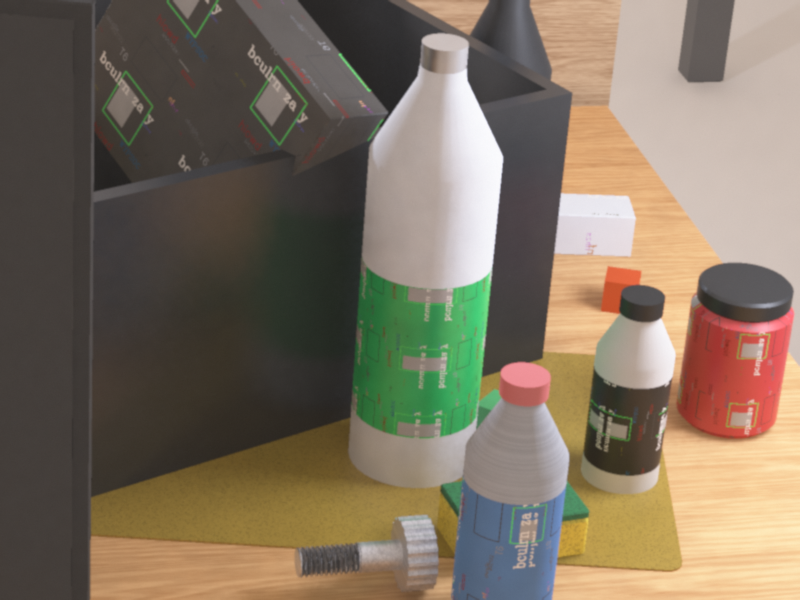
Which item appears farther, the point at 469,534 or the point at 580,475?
the point at 580,475

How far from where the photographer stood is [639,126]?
372.2 cm

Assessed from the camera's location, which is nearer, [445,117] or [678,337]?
[445,117]

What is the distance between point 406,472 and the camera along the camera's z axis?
1.591m

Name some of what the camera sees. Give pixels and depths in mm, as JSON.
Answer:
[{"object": "jar", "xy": [735, 350], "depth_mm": 1648}]

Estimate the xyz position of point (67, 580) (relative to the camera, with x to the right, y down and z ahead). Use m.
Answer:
(-0.185, 0.156, 1.292)

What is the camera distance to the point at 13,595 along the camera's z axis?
51.17 inches

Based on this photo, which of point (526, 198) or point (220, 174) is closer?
point (220, 174)

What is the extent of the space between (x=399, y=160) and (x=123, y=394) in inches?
9.52

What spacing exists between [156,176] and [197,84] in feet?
0.259

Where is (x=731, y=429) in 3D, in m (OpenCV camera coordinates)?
(0.240, 0.094, 1.678)

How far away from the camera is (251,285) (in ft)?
5.130

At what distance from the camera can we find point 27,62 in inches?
45.24

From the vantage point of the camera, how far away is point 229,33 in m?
1.564

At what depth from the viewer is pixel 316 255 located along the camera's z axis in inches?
62.50

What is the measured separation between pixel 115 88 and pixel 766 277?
1.594 feet

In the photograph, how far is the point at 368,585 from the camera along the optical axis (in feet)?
4.900

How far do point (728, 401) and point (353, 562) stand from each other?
1.128 ft
